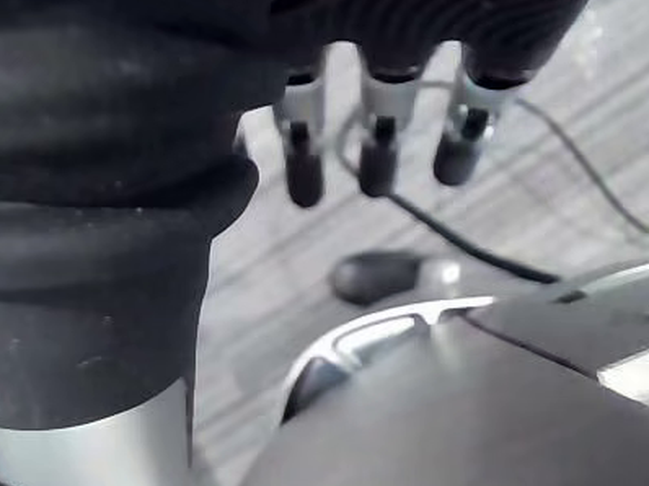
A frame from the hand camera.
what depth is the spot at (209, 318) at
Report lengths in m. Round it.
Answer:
The spot at (209, 318) sits about 0.63 meters away.
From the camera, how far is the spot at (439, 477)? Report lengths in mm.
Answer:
Depth: 71 millimeters.
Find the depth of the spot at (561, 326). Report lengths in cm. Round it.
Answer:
It's 11 centimeters away.
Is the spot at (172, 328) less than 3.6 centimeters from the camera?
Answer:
No.
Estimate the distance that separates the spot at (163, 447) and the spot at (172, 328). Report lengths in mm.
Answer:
About 23 millimeters apart.
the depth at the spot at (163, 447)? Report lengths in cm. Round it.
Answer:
Estimated at 7 centimeters.
